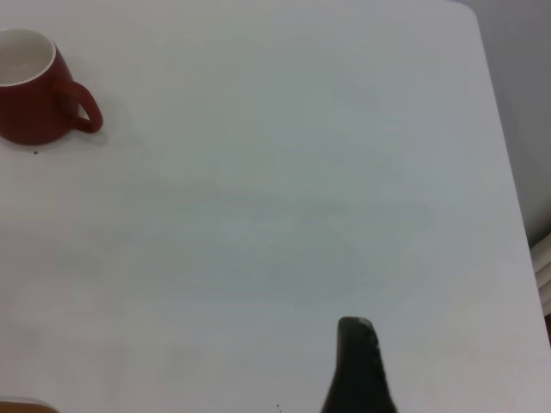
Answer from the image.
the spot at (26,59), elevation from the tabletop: 0.066 m
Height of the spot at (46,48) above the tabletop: 0.086 m
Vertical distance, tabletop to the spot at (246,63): 0.000 m
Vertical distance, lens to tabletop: 0.469 m
